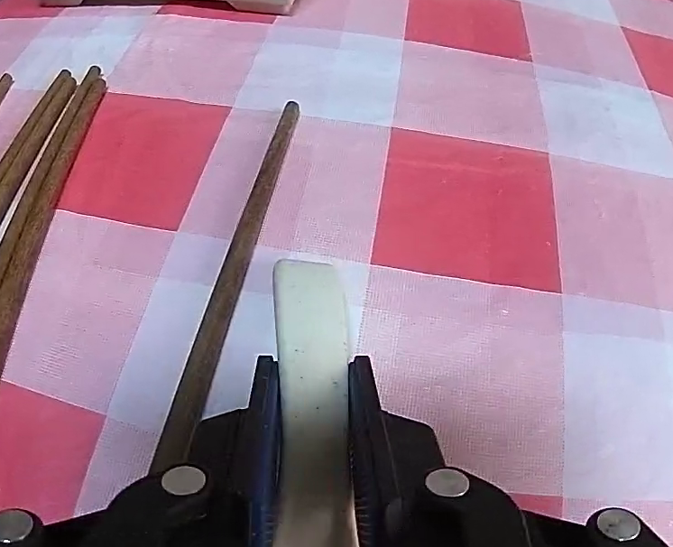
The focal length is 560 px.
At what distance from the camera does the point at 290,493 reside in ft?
0.330

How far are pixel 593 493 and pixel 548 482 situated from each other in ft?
0.042

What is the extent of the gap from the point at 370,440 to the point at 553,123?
152 mm

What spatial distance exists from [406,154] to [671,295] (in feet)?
0.321

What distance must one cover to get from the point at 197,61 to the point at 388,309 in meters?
0.129

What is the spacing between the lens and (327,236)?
159mm

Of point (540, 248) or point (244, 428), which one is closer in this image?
point (244, 428)

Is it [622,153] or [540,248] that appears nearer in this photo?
[540,248]

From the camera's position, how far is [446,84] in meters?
0.201

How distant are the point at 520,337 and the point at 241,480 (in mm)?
92

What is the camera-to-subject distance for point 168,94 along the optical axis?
0.193m

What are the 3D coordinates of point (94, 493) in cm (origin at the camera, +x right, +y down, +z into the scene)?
(-5.6, 5.3, 11.5)

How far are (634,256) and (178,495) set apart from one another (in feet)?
0.492

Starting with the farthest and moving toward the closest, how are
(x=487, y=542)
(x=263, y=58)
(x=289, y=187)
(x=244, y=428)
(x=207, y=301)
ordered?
(x=263, y=58), (x=289, y=187), (x=207, y=301), (x=244, y=428), (x=487, y=542)

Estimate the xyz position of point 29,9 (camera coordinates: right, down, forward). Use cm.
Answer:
(-15.9, -13.6, 23.5)

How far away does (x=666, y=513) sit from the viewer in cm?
11.6

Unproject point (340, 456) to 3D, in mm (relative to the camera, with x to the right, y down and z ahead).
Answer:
(1, 36, 106)

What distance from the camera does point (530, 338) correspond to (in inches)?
5.64

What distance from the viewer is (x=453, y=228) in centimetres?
16.3

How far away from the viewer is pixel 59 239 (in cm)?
15.5

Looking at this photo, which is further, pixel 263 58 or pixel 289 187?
pixel 263 58

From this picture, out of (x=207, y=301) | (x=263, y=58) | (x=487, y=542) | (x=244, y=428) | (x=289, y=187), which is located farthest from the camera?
(x=263, y=58)

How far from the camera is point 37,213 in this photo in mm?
156
